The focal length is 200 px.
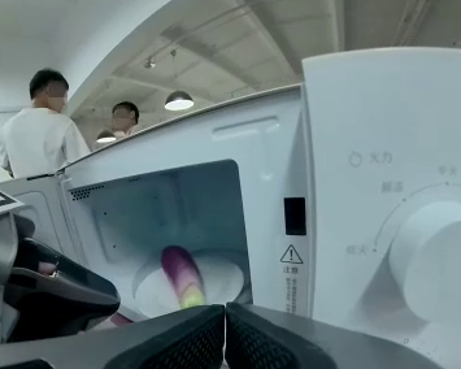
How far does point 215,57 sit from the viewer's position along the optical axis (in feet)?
13.53

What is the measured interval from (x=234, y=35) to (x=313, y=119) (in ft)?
14.99

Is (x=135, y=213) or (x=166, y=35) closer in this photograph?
(x=135, y=213)

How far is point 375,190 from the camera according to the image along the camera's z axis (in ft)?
0.19

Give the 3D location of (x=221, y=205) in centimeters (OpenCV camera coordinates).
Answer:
(-2.0, 4.6, 42.2)

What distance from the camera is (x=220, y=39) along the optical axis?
3579mm

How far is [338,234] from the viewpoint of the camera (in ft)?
0.22

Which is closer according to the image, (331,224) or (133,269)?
(331,224)

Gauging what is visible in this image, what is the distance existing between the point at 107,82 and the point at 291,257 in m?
4.97

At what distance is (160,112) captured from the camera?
5.38 metres

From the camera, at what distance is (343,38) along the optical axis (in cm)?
335.2

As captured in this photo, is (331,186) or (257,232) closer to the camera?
(331,186)

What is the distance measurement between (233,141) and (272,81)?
606.8cm

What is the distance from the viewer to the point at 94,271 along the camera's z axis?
263mm

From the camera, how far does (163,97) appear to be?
4865 millimetres

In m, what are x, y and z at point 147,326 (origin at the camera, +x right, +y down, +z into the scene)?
(-0.037, 0.063, 0.070)

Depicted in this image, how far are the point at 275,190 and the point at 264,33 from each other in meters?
4.61
